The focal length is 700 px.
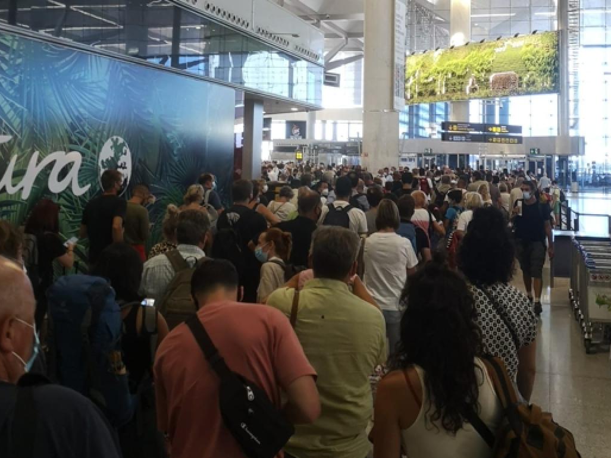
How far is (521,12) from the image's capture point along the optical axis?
52.6m

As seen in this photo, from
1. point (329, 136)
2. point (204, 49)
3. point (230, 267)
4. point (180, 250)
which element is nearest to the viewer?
point (230, 267)

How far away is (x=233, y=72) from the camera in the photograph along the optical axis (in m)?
13.9

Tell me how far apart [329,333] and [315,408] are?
1.93 ft

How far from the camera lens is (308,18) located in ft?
144

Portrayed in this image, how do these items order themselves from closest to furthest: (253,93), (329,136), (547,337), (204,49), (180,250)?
1. (180,250)
2. (547,337)
3. (204,49)
4. (253,93)
5. (329,136)

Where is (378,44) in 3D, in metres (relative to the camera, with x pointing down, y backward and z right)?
(-6.61, -24.91, 2.60)

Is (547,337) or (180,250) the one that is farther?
(547,337)

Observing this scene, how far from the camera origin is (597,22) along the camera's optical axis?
45.9 m

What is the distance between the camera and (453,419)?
92.3 inches

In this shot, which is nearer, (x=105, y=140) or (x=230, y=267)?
(x=230, y=267)

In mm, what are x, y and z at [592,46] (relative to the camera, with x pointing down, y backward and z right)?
(-12052, -45910, 18993)

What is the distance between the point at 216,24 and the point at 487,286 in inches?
435

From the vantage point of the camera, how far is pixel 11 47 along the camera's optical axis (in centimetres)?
826

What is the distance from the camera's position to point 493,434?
235 centimetres

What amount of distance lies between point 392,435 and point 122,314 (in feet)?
5.27

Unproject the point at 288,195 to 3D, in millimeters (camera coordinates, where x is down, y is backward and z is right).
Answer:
(-417, -8650, -214)

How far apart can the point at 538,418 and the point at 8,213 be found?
24.4ft

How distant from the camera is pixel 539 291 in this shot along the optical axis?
948 cm

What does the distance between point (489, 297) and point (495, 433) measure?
899 mm

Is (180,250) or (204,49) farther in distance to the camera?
(204,49)

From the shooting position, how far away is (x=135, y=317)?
345 cm

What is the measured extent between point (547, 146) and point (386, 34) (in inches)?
663
